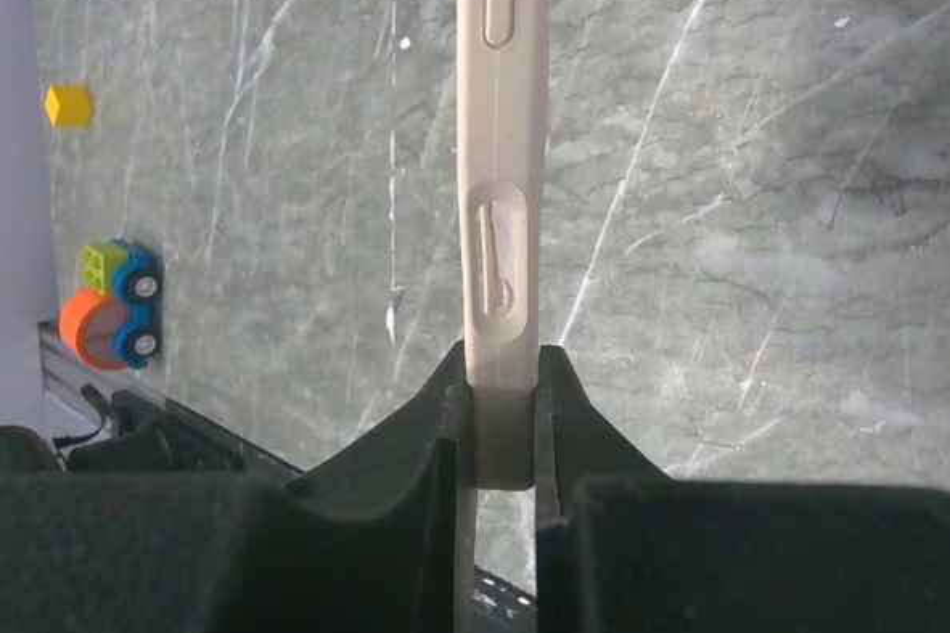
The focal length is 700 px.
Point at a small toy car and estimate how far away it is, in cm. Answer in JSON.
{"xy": [111, 312], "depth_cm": 52.0}
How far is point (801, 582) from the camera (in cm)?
3.1
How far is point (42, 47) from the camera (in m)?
0.632
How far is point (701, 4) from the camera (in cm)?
24.3
